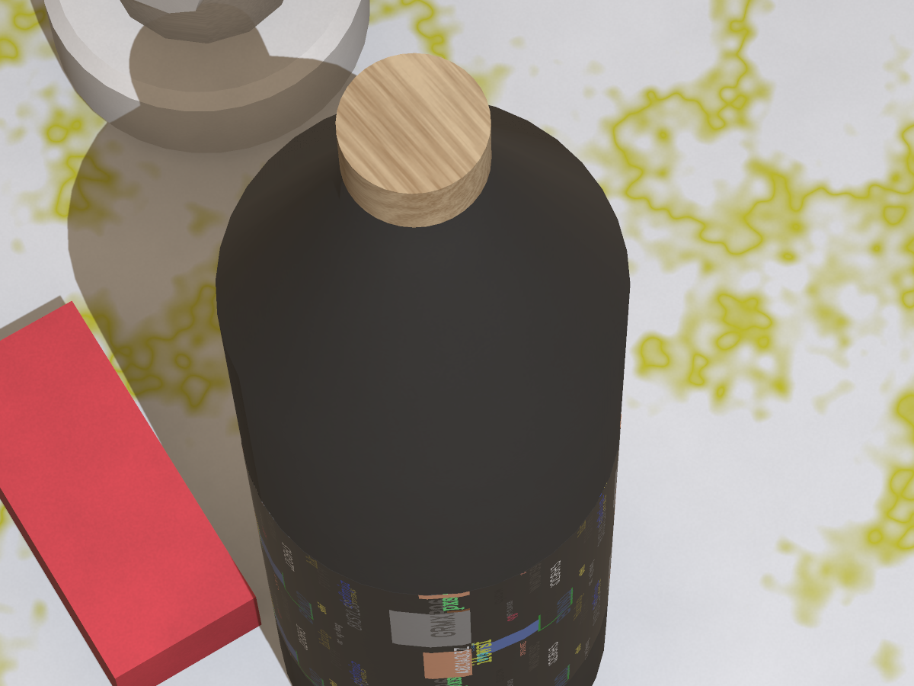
- the bottle located at (429,388) camera range (millimetres): 772
- the point at (631,359) camera range (millimetres): 1047
- the point at (53,421) camera range (millimetres): 1017
- the point at (508,681) camera range (millimetres): 933
- the point at (426,113) camera range (millimetres): 732
